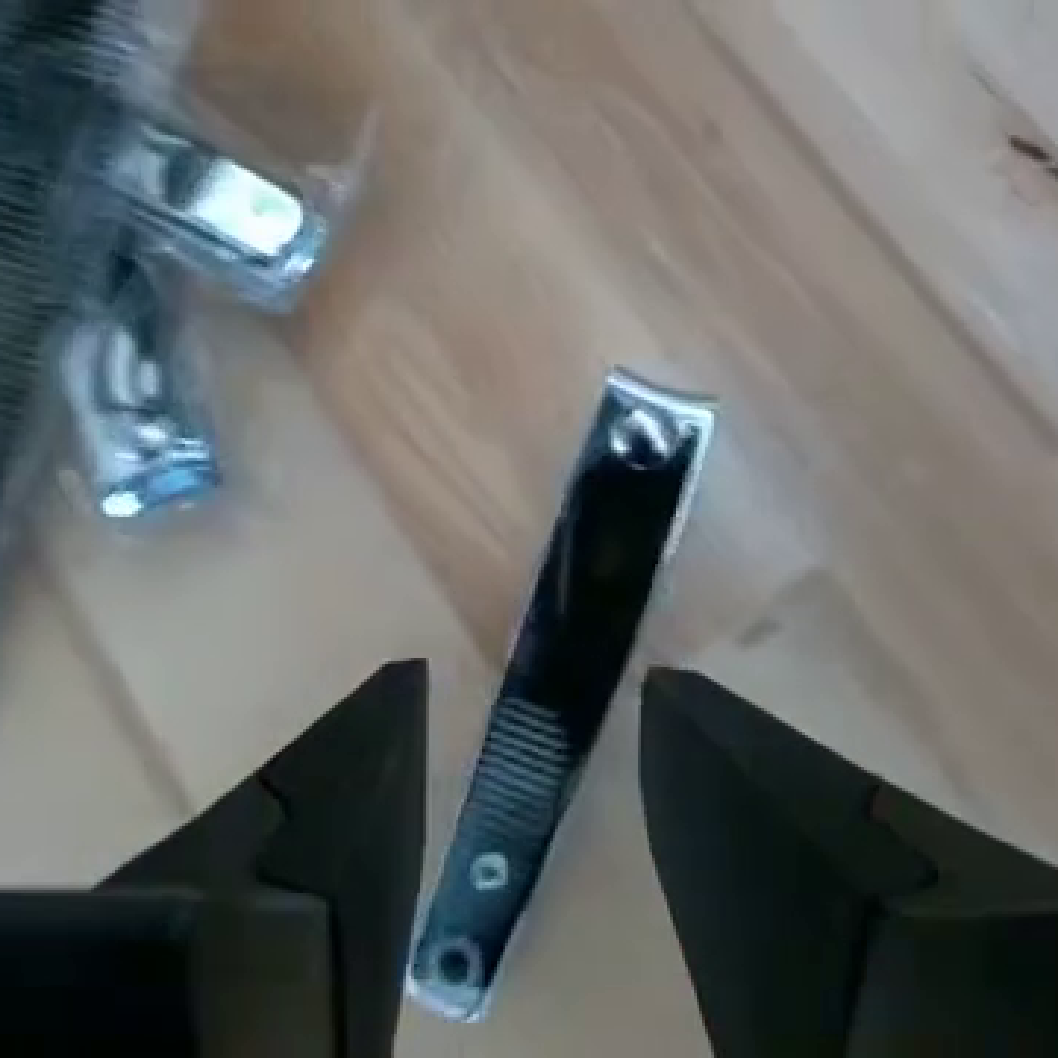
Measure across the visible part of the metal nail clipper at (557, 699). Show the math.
Physical span ≈ 1.3 cm
Opposite edges: (503, 680), (605, 717)
Span in pixels = √((605 - 503)² + (717 - 680)²) = 109 px
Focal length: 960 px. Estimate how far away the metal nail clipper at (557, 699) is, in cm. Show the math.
Distance = focal length · physical span / span in pixels = 960 · 1.3 / 109 = 11.4 cm
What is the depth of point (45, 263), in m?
0.125
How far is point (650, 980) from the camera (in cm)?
11.9
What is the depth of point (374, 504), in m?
0.133
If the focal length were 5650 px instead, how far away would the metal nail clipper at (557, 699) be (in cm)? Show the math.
Distance = focal length · physical span / span in pixels = 5650 · 1.3 / 109 = 67.4 cm
